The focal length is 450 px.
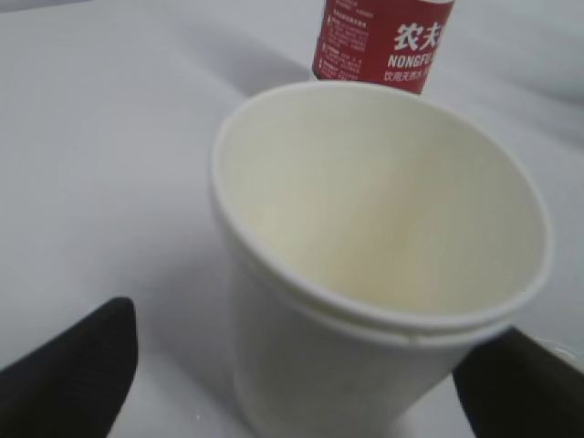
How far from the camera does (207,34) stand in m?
0.344

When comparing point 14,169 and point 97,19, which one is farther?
point 97,19

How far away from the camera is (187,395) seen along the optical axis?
129 millimetres

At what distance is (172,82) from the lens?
0.277 metres

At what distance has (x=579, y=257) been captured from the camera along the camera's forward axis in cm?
20.0

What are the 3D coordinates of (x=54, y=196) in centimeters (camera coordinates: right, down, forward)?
(-9.7, -0.3, 18.5)

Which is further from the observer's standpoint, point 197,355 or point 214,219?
point 214,219

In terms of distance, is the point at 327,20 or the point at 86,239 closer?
the point at 86,239

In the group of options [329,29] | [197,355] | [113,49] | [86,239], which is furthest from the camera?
[113,49]

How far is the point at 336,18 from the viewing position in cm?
19.9

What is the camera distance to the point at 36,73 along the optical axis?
0.859ft

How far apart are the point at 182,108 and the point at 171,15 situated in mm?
151

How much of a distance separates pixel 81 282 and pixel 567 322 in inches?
6.95

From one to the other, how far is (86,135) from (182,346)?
0.428 feet

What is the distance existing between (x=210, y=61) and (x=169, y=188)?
14.1cm

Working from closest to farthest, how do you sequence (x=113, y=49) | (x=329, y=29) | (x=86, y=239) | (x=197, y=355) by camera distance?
(x=197, y=355)
(x=86, y=239)
(x=329, y=29)
(x=113, y=49)

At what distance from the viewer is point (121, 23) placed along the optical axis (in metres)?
0.337

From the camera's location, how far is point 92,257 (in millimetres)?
163

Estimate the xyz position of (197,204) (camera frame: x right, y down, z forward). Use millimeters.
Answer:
(-41, 0, 193)

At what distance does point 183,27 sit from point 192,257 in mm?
240

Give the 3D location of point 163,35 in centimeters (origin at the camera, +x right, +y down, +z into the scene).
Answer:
(-9.4, -12.4, 33.1)

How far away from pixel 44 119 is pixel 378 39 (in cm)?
16.7

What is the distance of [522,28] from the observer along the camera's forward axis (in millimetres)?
473
